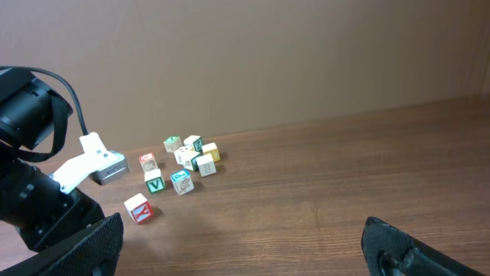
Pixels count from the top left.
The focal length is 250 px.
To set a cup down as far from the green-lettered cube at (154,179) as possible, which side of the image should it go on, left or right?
right
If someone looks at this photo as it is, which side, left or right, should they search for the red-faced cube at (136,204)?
left
